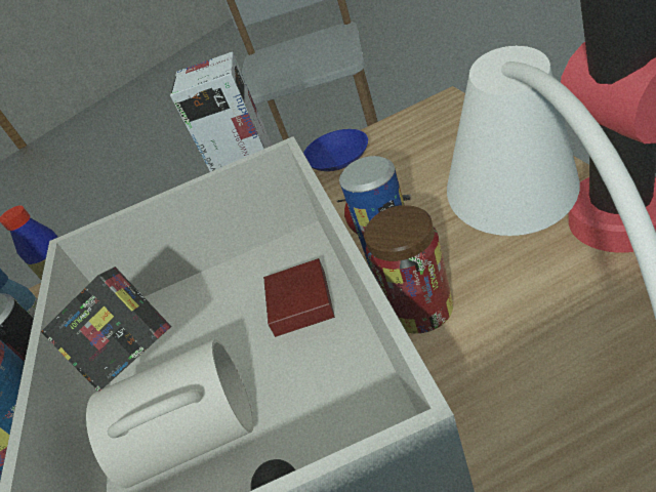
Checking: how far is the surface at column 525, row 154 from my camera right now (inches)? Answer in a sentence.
The camera is 11.6 in from the surface at column 525, row 154.
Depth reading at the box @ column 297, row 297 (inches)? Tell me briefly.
Around 22.4 in.
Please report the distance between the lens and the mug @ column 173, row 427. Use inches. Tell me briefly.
17.1 in.
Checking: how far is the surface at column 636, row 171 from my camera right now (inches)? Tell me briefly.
Roughly 18.7 in.
